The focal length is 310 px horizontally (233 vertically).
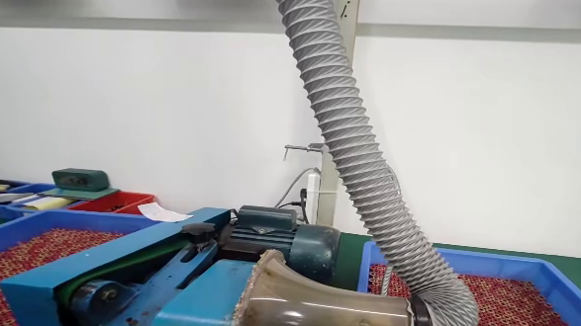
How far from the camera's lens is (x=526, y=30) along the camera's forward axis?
628 mm

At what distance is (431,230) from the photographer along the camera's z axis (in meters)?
0.761

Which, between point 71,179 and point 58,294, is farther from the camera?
point 71,179

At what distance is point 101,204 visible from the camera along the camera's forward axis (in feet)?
3.203

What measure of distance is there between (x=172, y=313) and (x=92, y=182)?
92.2 centimetres

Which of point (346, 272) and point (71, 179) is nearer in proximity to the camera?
point (346, 272)

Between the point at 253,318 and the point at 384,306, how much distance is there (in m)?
0.133

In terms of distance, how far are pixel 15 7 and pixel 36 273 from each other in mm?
943

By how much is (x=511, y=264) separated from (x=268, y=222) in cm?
51.4

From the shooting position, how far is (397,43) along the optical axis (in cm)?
68.5

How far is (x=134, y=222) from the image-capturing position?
805 millimetres

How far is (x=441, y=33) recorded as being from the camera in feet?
2.172

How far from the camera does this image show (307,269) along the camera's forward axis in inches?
18.30

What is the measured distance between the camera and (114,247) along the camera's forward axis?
14.12 inches

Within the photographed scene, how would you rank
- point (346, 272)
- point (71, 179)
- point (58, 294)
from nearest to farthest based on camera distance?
point (58, 294) < point (346, 272) < point (71, 179)

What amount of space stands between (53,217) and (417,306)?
3.020ft

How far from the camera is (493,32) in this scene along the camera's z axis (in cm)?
63.8

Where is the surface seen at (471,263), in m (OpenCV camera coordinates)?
(0.388, 0.284, 0.591)

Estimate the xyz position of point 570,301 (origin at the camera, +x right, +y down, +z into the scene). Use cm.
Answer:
(47.9, 31.2, 44.1)

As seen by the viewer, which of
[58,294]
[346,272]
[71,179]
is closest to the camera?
[58,294]

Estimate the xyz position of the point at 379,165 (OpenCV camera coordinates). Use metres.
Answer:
(0.114, 0.005, 0.386)

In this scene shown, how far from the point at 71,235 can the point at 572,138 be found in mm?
1216
